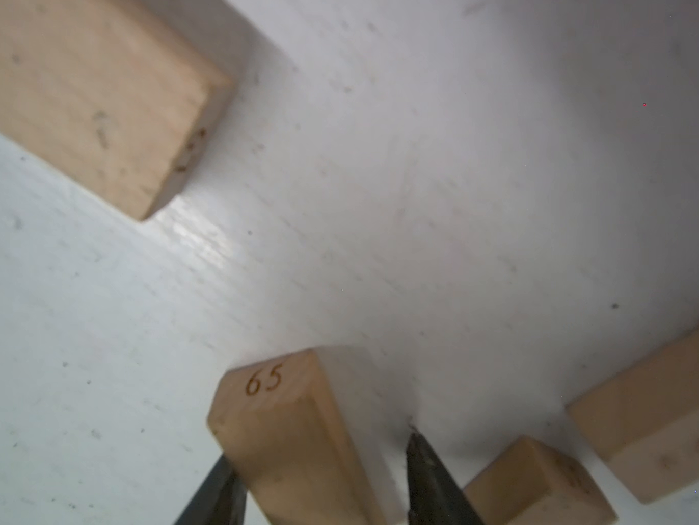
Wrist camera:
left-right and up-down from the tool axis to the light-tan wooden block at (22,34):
Left: 2 inches, then up: 4 inches.
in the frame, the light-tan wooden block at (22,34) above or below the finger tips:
Above.
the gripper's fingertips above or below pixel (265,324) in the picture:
Below.
